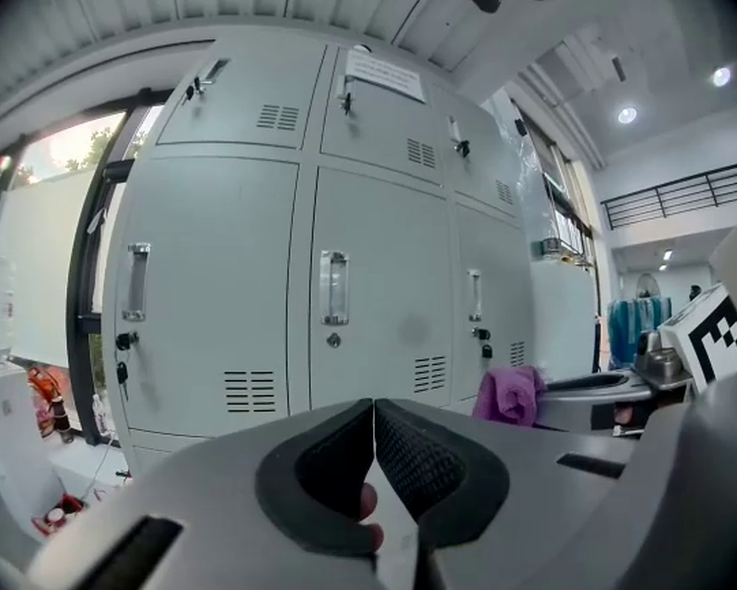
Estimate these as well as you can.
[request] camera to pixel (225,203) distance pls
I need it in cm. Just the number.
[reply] 23.5
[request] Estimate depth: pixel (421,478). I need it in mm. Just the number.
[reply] 64
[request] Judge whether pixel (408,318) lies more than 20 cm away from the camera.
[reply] Yep.
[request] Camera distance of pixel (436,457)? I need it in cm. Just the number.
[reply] 6.0
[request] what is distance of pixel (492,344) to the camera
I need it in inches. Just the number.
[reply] 15.6
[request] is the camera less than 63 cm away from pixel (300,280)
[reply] Yep.
